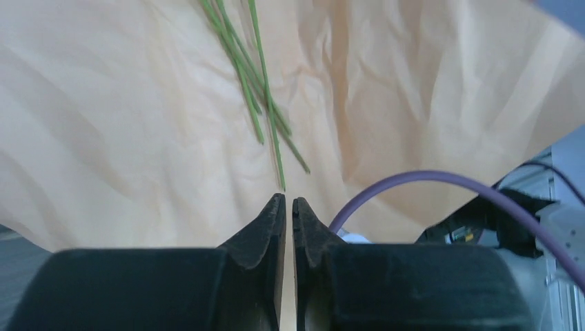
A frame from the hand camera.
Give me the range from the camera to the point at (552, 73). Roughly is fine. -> The point at (552, 73) lies at roughly 272 millimetres from the camera.
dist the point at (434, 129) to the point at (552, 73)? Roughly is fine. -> The straight-line distance between the point at (434, 129) and the point at (552, 73) is 111 millimetres.
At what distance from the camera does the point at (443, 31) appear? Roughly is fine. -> The camera sees the point at (443, 31) at a depth of 284 millimetres.
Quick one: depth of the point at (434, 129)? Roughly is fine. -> The depth of the point at (434, 129) is 335 millimetres.
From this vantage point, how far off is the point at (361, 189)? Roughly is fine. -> The depth of the point at (361, 189) is 440 millimetres.
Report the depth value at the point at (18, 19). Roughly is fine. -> The distance between the camera and the point at (18, 19) comes out to 244 millimetres.
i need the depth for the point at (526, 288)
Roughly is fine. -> The estimated depth of the point at (526, 288) from the camera is 594 millimetres.
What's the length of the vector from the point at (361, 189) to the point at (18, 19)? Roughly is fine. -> Taking depth into account, the point at (361, 189) and the point at (18, 19) are 412 millimetres apart.
